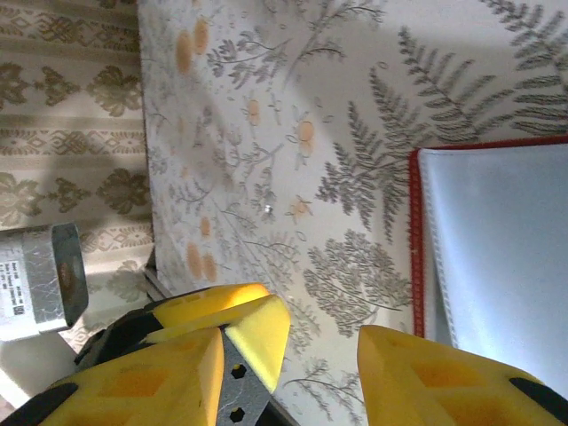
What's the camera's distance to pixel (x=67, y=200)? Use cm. Roughly 47.2 centimetres.
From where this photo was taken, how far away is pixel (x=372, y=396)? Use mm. Depth: 81 millimetres.
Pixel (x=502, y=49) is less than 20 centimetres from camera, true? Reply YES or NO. YES
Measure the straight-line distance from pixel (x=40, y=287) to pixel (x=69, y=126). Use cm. Somewhere around 41.2 centimetres.
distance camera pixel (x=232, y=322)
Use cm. Roughly 14.3 centimetres.
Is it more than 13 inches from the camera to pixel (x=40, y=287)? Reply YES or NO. NO
